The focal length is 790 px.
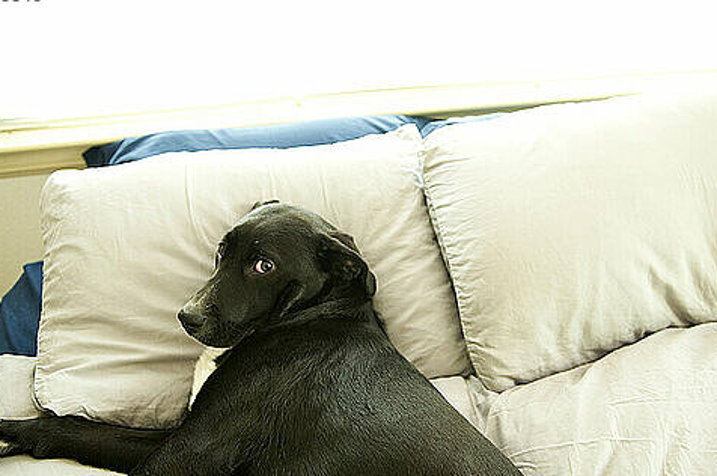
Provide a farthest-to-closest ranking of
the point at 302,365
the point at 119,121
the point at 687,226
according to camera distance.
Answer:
1. the point at 119,121
2. the point at 687,226
3. the point at 302,365

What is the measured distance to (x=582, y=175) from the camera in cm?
152

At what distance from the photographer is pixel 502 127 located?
1641 millimetres

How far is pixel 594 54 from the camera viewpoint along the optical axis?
224 centimetres

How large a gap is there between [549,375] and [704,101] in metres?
0.67

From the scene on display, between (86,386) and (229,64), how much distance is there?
980 millimetres

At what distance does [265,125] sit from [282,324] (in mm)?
726

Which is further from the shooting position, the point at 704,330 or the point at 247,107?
the point at 247,107

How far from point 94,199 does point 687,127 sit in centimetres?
118

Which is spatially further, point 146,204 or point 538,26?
point 538,26

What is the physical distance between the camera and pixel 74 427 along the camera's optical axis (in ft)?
4.47

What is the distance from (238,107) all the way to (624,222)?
1.06 metres

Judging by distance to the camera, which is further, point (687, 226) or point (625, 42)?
point (625, 42)

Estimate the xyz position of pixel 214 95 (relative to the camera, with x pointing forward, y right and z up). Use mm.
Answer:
(2071, -376, 372)

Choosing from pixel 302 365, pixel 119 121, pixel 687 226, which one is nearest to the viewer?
pixel 302 365

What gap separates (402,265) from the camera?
60.8 inches

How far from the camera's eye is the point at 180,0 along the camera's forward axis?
6.45 feet

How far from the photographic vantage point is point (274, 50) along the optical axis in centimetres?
207

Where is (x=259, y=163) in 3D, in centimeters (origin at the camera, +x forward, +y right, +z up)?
(157, -20, 15)

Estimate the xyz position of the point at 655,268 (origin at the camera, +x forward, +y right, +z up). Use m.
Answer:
(1.48, 0.56, -0.06)

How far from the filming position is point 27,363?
1.55 meters

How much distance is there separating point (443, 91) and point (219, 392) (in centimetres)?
121

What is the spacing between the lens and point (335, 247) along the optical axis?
4.36ft
